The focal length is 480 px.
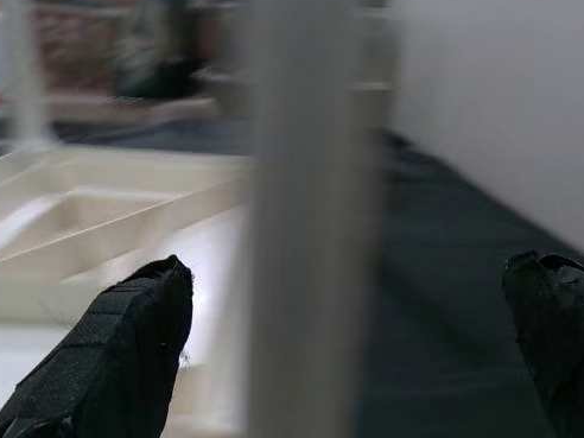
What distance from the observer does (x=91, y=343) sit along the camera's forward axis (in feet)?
0.23

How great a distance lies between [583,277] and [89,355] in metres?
0.08

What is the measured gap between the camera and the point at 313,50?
0.09 metres

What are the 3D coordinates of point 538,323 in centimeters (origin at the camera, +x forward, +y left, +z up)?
(8.8, -4.5, -1.9)

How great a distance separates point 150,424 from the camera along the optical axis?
0.08m

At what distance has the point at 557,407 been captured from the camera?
0.08 meters

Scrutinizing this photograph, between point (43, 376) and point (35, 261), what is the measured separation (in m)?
0.33

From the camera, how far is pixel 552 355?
83mm

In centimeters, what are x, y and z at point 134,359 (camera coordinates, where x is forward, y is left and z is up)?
(7.5, 2.4, -2.2)

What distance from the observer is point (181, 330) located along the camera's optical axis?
0.10 m

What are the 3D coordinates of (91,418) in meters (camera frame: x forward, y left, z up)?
(0.063, 0.026, -0.026)

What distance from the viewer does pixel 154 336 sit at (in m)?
0.09

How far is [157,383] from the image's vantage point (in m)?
0.08

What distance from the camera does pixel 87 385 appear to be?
0.206ft
